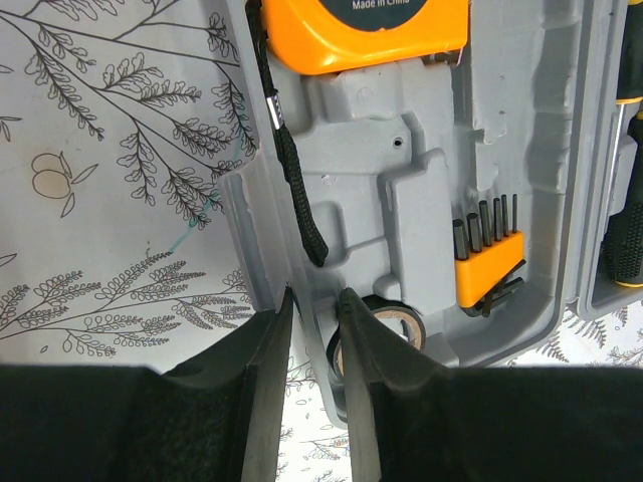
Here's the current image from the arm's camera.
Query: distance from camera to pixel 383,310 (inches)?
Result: Depth: 5.9in.
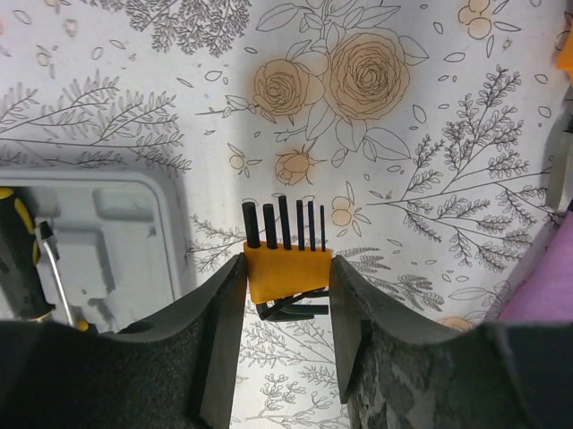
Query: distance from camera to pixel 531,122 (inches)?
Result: Depth: 6.4in.
